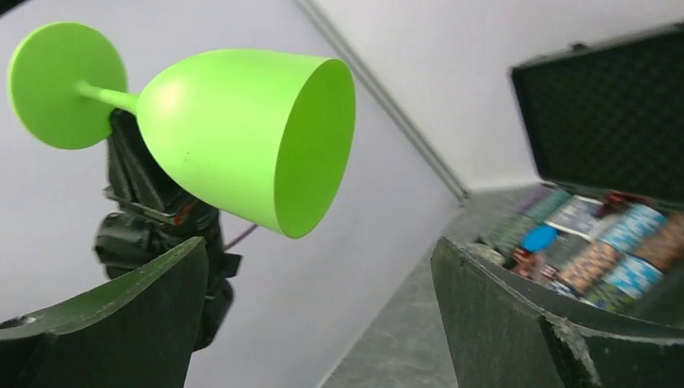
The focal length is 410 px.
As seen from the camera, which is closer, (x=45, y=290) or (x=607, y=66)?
(x=607, y=66)

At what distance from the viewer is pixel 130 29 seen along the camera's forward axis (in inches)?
32.09

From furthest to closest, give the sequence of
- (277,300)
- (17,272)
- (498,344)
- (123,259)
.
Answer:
1. (277,300)
2. (17,272)
3. (123,259)
4. (498,344)

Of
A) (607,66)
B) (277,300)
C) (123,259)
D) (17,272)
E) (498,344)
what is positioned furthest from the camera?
(277,300)

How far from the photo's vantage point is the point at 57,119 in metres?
0.23

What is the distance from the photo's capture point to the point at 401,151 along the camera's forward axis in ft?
3.44

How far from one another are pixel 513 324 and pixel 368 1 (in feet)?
2.89

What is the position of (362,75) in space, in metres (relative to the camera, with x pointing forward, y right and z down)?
(1.006, 0.048, -0.287)

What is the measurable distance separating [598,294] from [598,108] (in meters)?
0.26

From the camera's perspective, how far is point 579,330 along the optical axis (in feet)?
0.22

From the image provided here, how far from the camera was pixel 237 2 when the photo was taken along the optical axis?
910 mm

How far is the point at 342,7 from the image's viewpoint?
3.018 ft

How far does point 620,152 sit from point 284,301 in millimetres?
666

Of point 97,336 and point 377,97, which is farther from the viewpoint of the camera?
point 377,97

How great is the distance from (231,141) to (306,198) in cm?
5.0

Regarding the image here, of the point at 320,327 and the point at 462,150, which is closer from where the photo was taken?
the point at 320,327

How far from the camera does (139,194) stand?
310mm

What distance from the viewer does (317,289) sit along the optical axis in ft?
3.04

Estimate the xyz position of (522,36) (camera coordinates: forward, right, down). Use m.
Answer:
(0.692, 0.297, -0.259)

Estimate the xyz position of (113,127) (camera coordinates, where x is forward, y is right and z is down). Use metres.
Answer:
(0.273, -0.155, -0.045)

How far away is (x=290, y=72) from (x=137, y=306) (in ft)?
0.37

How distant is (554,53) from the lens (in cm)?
61.2

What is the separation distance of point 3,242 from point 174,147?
75.0 centimetres
